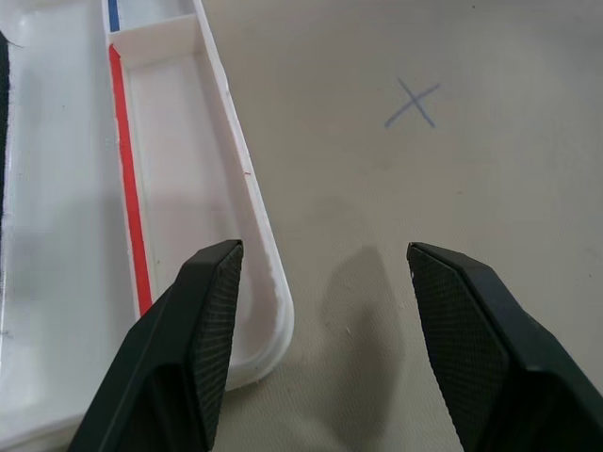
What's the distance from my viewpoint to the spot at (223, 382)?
0.087 m
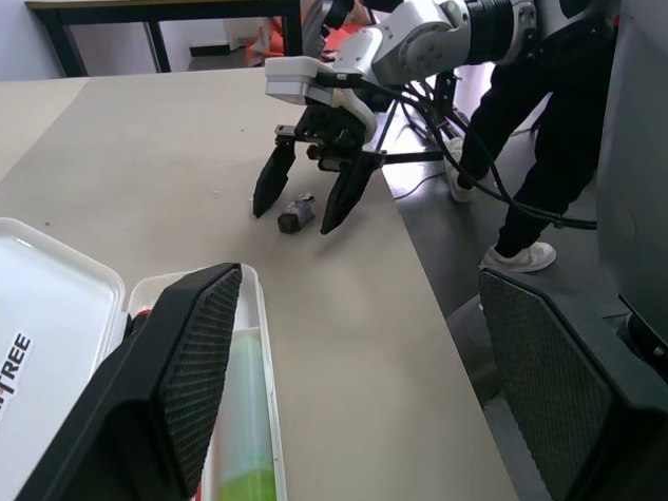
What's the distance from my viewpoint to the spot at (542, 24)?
0.340 m
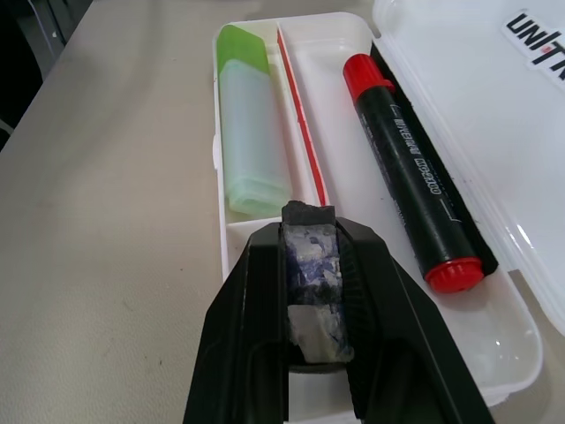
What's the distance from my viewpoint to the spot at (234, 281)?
0.069 m
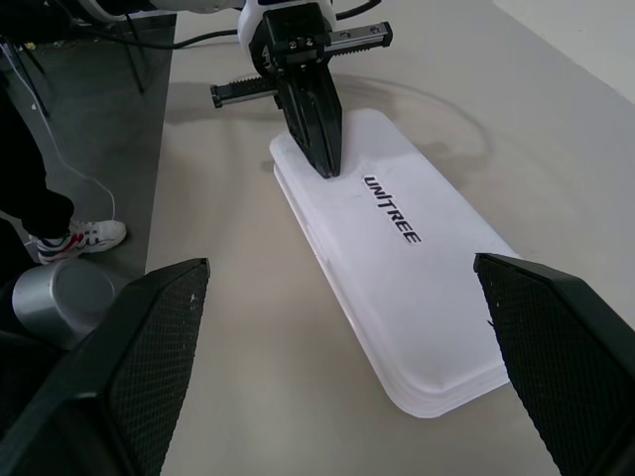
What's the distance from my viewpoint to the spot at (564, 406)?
0.067 m
